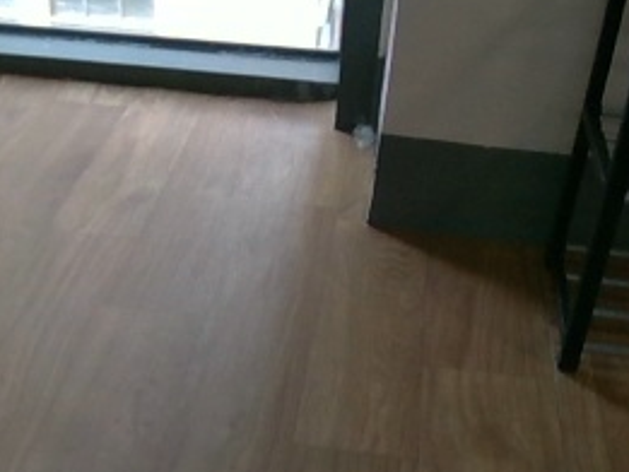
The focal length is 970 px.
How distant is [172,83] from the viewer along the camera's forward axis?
1414 millimetres

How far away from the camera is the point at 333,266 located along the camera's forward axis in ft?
3.28

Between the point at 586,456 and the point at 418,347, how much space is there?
0.18 m

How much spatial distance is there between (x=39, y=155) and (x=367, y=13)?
0.44m

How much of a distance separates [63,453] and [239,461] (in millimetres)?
141

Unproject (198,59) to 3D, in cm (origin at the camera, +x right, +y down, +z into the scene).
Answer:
(-17.6, -26.7, 145.2)

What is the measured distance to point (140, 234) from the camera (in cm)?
103.6

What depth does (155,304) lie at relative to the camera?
36.56 inches

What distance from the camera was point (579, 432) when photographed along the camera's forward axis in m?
0.81

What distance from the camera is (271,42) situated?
1.60 m

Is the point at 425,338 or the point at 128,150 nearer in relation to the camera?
the point at 425,338

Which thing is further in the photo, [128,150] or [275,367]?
[128,150]

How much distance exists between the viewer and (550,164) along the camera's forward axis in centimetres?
105.7

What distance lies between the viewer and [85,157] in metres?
1.18

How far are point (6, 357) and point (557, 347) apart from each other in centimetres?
50.6

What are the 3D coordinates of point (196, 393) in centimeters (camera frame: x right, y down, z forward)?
(-10.2, 13.6, 82.3)

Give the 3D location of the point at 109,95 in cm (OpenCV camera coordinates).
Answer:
(-28.9, -19.8, 134.0)

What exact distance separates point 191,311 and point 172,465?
20.1 centimetres

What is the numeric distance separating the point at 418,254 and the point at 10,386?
445 millimetres

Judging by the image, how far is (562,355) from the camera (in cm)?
88.1
